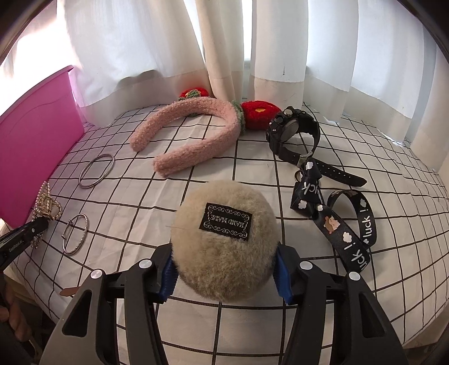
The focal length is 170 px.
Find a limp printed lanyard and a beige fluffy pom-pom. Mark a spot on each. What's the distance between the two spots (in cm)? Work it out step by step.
Limp printed lanyard: at (337, 222), depth: about 11.9 cm
Beige fluffy pom-pom: at (224, 236), depth: about 8.1 cm
Difference across the image: about 9.2 cm
Depth difference = 11.9 - 8.1 = 3.8 cm
Distance = sqrt(difference across the image^2 + depth difference^2) = sqrt(9.2^2 + 3.8^2) = 10.0 cm
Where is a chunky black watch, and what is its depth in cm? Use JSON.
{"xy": [292, 130], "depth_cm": 19.7}
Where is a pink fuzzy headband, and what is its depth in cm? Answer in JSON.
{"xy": [196, 135], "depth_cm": 23.6}
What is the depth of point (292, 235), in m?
0.14
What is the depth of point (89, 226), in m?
0.15
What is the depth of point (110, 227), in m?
0.15
